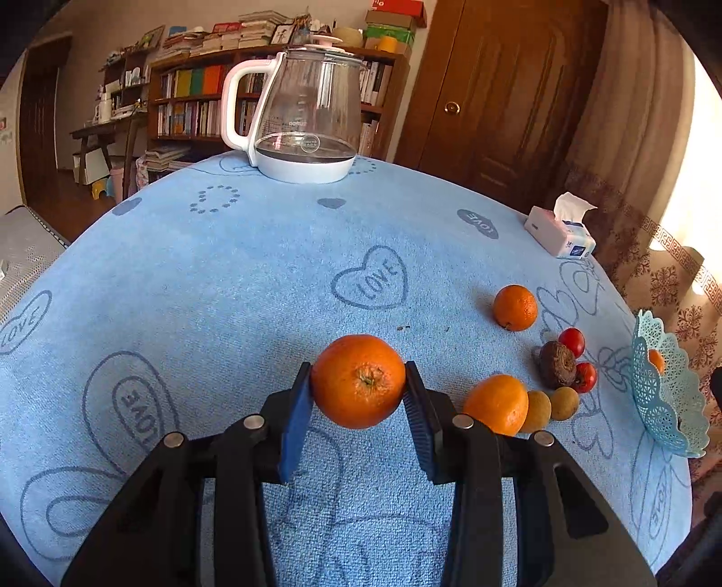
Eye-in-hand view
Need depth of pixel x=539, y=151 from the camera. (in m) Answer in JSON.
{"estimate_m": 1.01}
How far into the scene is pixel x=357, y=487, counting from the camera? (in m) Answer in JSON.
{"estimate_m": 0.11}
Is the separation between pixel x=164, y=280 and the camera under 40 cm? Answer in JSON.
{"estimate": true}
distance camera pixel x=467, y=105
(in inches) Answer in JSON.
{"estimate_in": 40}
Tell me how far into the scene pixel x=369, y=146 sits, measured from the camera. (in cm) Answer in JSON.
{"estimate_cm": 109}
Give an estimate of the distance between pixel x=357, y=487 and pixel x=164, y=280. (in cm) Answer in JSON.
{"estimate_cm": 18}
